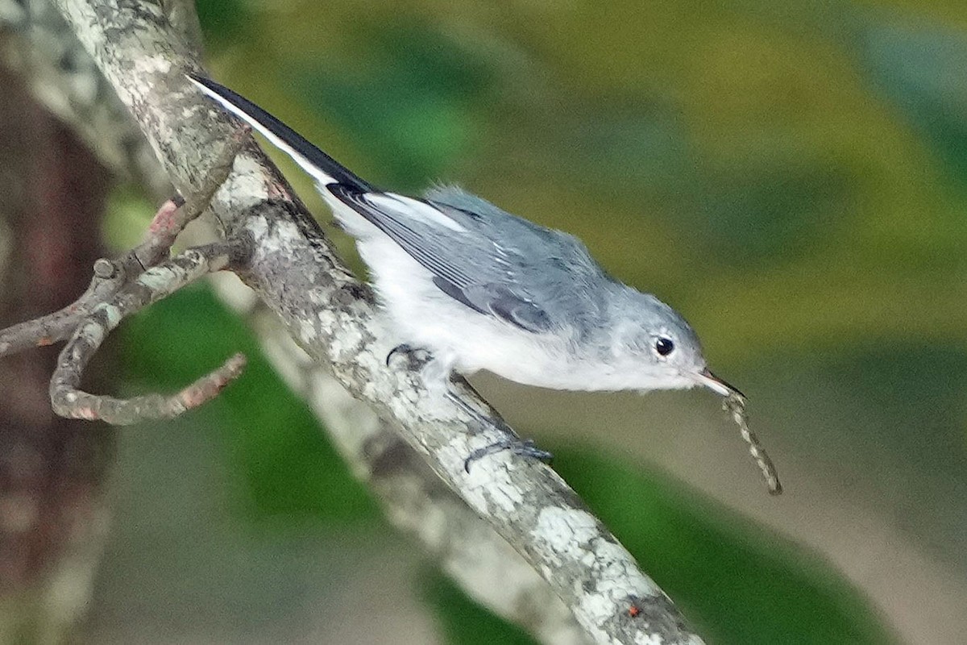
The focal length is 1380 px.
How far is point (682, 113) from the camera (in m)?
0.285
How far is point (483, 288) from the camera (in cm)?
21.9
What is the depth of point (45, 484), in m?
0.263
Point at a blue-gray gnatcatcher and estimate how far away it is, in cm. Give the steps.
Location: (498, 289)
Edge pixels: (188, 76), (774, 472)
Size in the image = sqrt((774 - 188)**2 + (472 - 76)**2) = 707 px
Real size ~ 11.3 cm
Depth = focal length * real size / size in the image = 1380 * 11.3 / 707 = 22.1 cm
